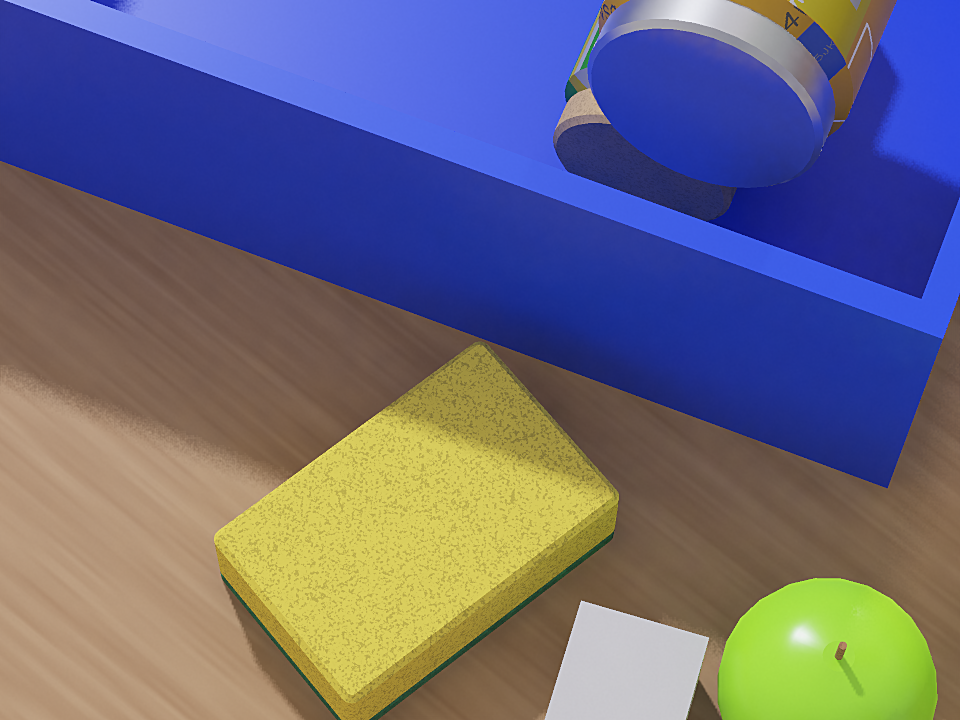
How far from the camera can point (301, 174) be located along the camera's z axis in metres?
0.95

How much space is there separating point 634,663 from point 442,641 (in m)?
0.06

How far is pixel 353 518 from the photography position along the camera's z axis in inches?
37.34

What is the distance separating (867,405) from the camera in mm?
943

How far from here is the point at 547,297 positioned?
0.96 m

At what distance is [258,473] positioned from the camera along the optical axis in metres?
0.99

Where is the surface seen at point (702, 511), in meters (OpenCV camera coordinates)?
(0.073, 0.050, 0.989)

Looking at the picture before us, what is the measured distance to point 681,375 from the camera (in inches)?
38.48

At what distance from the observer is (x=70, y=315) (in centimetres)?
101.5

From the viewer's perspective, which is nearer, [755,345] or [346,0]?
[755,345]

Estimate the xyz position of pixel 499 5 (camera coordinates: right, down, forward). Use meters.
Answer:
(0.007, -0.124, 1.062)

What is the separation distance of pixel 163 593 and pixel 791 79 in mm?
266

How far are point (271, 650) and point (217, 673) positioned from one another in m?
0.02

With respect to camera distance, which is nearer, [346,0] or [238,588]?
[238,588]

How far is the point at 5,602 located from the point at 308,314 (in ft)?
0.46

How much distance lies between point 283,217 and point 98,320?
0.251ft

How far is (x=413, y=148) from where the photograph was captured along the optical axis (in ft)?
2.98

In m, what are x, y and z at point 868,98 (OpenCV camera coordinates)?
(0.135, -0.091, 1.049)

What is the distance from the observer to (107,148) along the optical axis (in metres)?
0.99

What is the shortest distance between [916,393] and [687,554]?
0.10 metres
